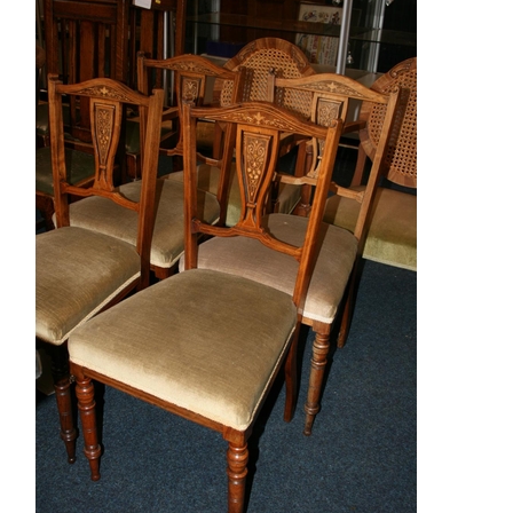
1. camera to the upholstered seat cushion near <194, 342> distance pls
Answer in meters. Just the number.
1.87
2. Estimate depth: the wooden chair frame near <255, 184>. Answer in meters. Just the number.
2.02
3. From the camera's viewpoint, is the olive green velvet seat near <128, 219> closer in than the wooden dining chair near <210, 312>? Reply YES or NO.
NO
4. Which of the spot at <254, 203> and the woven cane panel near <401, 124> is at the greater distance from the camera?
woven cane panel near <401, 124>
